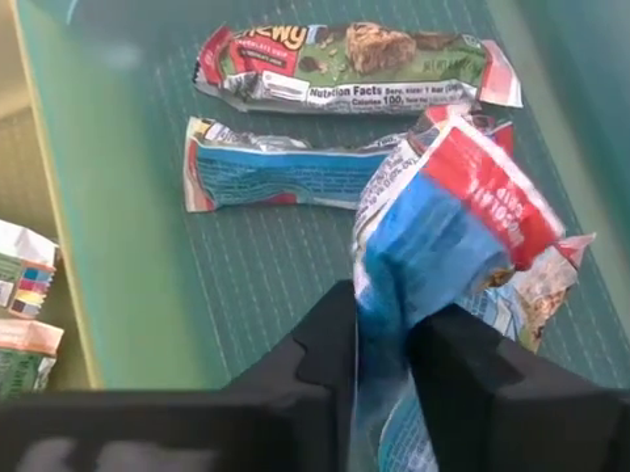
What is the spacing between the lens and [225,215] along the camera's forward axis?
0.196 metres

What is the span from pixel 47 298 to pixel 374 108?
17.0 cm

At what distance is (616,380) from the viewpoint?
15.9 centimetres

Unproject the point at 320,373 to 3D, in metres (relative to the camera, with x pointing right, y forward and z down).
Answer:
(0.001, 0.064, 0.020)

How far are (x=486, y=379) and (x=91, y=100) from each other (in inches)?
6.51

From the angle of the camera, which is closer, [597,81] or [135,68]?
[597,81]

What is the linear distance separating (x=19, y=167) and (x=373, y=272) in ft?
0.693

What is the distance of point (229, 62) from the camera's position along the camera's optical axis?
0.177 m

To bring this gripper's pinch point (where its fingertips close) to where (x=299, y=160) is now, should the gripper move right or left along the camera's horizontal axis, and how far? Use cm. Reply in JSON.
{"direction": "left", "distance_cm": 2.1}

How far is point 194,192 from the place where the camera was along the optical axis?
0.630 feet

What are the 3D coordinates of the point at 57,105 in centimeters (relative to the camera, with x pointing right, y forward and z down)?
(-8.5, 14.4, -4.3)

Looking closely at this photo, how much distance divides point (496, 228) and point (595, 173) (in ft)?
0.376

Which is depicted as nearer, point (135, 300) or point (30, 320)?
point (135, 300)

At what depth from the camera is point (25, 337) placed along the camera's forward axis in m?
0.188

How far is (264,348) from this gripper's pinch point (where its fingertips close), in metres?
0.090

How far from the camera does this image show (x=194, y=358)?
177 millimetres

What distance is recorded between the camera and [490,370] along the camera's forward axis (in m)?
0.063

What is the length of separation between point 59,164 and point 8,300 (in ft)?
0.291

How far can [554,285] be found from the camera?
142 mm

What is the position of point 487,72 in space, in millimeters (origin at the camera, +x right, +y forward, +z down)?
(66, 159, -62)

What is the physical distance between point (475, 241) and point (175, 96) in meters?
0.171

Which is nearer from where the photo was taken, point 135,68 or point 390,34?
point 390,34

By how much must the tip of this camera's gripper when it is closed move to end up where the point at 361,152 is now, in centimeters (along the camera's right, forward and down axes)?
(0.2, 5.2, -5.0)

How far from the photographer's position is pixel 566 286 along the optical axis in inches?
5.56

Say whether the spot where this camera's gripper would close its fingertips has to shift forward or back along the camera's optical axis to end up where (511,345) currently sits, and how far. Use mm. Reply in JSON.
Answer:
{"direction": "back", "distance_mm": 38}
